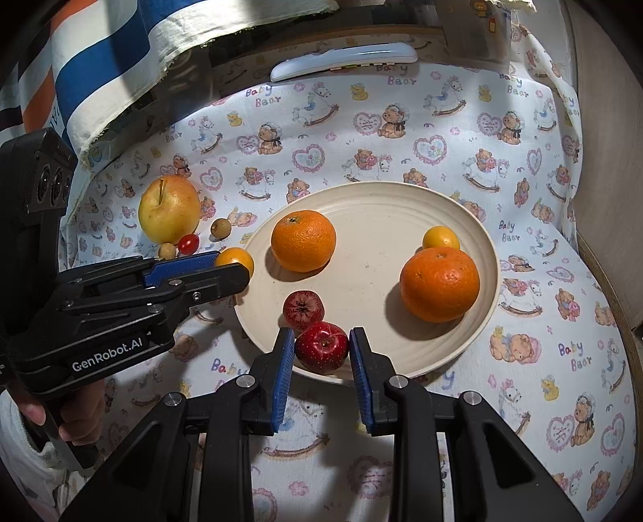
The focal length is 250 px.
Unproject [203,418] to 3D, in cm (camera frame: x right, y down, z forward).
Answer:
(-3.7, 4.7, 6.1)

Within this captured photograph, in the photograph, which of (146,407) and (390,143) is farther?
(390,143)

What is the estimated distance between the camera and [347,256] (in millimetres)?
197

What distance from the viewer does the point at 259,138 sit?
0.235 metres

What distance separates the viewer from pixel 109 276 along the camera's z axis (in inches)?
4.40

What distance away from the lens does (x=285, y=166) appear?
25.8 centimetres

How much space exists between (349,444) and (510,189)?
26.9 cm

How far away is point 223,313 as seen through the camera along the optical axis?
7.50 inches

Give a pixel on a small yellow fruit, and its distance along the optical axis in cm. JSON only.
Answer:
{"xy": [440, 238], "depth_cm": 16.0}

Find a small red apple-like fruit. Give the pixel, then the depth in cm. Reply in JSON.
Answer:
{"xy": [322, 346], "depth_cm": 11.4}

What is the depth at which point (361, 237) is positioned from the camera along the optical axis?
0.681 feet

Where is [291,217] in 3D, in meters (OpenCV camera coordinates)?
(-0.023, -0.040, 0.184)

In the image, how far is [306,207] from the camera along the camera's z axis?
0.236 metres

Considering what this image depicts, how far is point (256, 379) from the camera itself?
0.077 meters

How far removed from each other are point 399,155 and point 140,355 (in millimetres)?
267

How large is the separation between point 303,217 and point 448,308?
0.118 meters

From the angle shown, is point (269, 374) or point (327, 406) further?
point (327, 406)

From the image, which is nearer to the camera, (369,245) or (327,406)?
(327,406)

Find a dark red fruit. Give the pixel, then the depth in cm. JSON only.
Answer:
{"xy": [302, 308], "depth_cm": 14.8}

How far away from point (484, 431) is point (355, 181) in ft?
0.839
